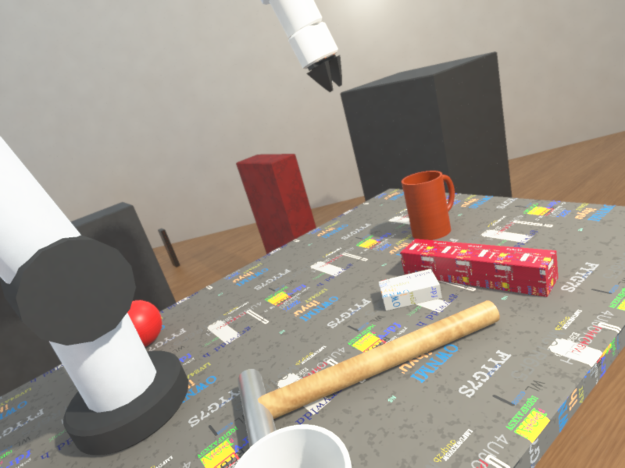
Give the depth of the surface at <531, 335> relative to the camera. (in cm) 44.2cm.
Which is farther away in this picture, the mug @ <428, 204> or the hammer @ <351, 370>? The mug.
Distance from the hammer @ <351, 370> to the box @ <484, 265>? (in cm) 22.1cm.
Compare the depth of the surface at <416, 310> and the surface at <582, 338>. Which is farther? The surface at <416, 310>.
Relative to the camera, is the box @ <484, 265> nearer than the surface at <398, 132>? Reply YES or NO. YES.
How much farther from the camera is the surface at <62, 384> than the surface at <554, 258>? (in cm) 10.1cm.
